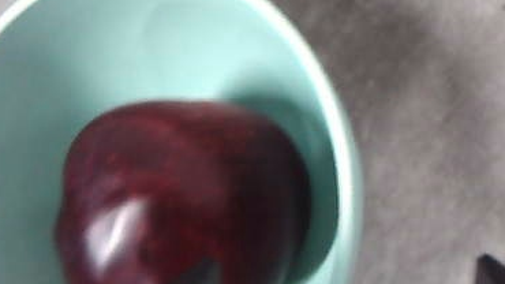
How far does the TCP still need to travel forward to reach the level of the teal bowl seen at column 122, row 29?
6.0 cm

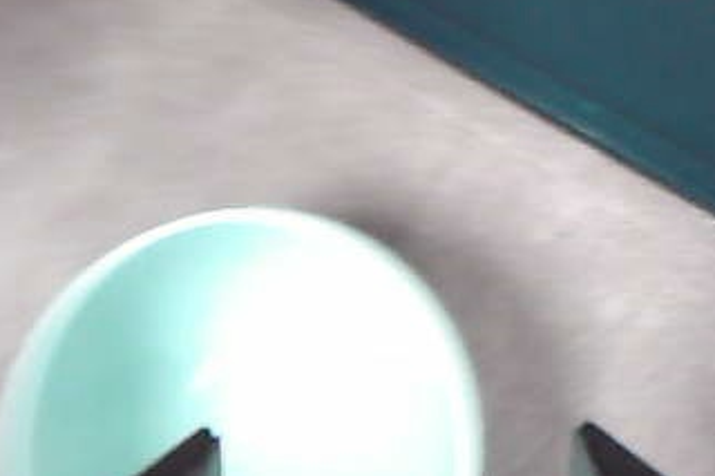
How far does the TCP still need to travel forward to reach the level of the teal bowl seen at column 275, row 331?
17.1 cm

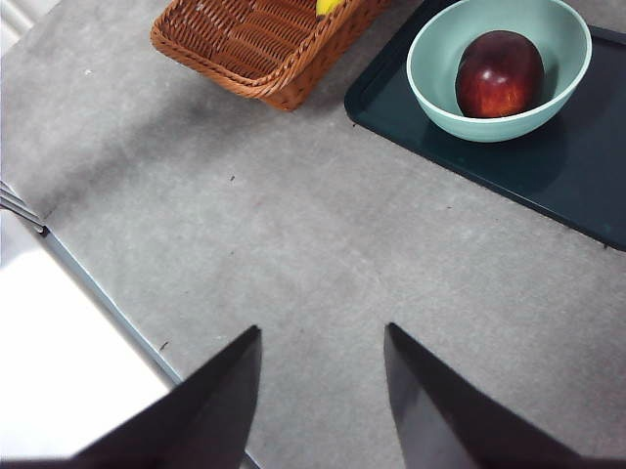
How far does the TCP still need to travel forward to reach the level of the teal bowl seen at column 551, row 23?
24.3 cm

